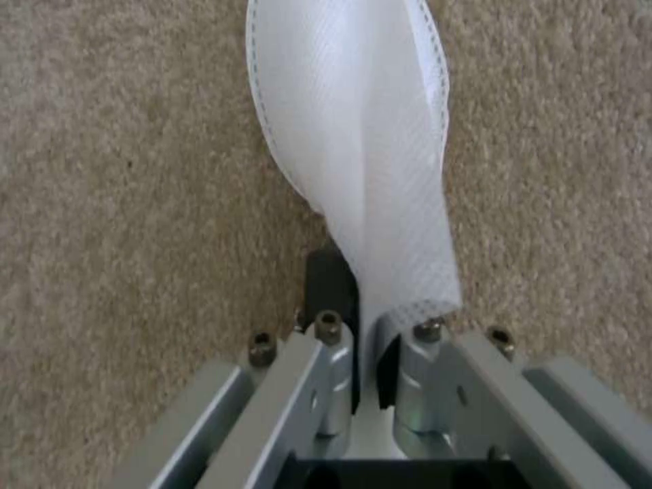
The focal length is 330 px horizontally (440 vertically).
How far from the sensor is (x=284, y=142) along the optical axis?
130 millimetres

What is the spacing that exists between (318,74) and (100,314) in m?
0.111

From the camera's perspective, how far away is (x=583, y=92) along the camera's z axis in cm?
13.4

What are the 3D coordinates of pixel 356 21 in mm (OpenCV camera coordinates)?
(11, -65, 127)

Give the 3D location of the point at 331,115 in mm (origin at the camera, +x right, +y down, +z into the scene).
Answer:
(1, -37, 125)

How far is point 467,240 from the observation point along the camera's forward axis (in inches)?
5.05

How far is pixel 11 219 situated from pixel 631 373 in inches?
9.68

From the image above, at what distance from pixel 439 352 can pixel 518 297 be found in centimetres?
5.6

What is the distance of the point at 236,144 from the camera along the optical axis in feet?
0.449

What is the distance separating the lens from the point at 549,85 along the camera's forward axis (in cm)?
13.5

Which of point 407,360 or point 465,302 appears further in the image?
point 465,302

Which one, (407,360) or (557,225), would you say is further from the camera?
(557,225)

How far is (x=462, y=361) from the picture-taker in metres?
0.078

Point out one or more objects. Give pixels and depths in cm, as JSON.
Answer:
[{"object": "slipper", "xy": [360, 135], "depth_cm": 12.2}]

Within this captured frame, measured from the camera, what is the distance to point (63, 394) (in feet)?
0.415

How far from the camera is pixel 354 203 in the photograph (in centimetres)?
11.7

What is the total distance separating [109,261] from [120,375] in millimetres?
34
